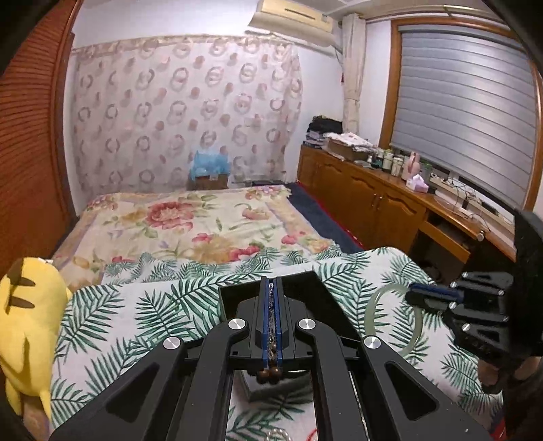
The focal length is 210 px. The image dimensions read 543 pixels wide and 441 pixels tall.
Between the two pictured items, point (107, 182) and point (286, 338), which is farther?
point (107, 182)

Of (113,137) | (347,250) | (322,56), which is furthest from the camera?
(322,56)

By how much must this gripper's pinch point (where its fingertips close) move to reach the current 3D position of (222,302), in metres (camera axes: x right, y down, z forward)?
(-0.052, 0.042, 0.081)

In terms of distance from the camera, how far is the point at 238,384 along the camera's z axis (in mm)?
180

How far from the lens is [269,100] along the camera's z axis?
5.758 ft

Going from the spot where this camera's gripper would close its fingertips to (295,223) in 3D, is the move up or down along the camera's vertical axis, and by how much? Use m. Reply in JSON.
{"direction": "up", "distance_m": 0.077}

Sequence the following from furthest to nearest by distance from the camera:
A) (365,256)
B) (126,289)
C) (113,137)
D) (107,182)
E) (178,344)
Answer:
(107,182), (113,137), (365,256), (126,289), (178,344)

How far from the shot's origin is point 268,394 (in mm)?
154

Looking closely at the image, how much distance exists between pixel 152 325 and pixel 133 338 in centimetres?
3.3

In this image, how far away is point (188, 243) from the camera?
821 millimetres

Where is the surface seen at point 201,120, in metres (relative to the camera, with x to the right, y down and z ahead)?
(-0.641, -1.020, 1.655)

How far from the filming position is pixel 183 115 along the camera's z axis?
1556mm

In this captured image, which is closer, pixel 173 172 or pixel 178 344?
pixel 178 344

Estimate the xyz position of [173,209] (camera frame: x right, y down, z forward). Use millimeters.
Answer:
(-535, -116, 1052)

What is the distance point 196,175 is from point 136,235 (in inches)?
42.08

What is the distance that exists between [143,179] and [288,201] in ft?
4.612

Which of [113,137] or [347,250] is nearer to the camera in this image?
[347,250]

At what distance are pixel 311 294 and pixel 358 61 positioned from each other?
7.626 feet

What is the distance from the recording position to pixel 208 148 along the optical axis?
1.826 meters

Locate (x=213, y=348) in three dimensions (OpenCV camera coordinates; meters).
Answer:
(-0.021, 0.042, 0.064)

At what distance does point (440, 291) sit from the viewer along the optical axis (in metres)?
0.138

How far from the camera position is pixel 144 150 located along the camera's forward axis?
5.082 feet

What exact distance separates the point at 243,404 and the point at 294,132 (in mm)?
2282

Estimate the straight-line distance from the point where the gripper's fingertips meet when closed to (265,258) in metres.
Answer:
0.610

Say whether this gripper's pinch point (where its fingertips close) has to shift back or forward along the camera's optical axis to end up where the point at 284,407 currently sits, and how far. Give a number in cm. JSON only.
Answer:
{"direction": "forward", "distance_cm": 3.0}

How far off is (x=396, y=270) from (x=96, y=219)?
124.8cm

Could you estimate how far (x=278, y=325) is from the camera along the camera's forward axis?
0.269 feet
